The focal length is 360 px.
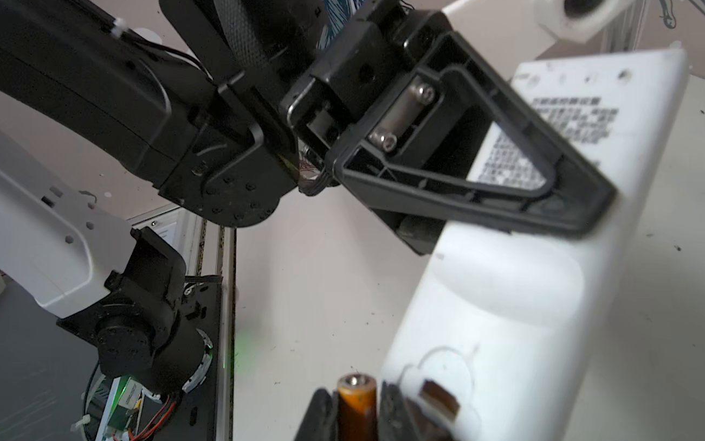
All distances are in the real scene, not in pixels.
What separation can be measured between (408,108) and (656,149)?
0.238ft

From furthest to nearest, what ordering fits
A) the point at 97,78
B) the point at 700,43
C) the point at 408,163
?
the point at 700,43 > the point at 97,78 > the point at 408,163

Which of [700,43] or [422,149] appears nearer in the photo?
[422,149]

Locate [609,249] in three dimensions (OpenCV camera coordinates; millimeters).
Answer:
(63, 6, 89)

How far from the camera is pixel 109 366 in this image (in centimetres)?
30.4

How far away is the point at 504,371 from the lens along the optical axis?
3.52 inches

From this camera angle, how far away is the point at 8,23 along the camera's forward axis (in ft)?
0.533

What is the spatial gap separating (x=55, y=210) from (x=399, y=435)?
10.75 inches

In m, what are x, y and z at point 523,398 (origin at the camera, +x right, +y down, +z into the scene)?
(0.039, 0.038, 0.086)

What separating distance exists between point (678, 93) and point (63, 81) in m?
0.249

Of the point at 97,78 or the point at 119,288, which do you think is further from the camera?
the point at 119,288

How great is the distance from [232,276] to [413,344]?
409 mm

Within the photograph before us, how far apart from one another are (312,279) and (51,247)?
0.249 m

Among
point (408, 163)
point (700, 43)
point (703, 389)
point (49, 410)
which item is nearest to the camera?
point (408, 163)

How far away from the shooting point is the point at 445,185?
0.373ft

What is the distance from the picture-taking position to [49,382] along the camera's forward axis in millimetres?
424

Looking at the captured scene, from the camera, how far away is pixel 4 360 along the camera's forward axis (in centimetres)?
46.5

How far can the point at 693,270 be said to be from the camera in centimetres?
32.8

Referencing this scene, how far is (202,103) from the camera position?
0.204 m

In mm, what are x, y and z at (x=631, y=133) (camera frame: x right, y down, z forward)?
(73, -22, 94)

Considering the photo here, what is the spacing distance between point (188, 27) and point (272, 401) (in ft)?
0.980

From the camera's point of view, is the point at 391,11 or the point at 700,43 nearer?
the point at 391,11

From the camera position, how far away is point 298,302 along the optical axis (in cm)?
41.9
